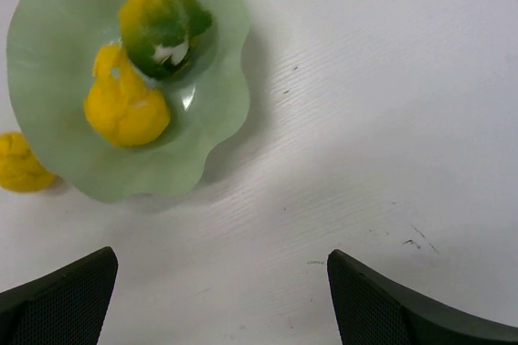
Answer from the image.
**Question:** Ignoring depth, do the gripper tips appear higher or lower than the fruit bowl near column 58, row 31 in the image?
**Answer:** lower

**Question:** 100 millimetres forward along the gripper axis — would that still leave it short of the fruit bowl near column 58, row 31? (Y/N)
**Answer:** Y

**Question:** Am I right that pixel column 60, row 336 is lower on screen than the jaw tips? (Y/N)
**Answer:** Y

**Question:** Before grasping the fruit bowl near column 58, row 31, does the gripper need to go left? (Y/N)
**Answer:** Y

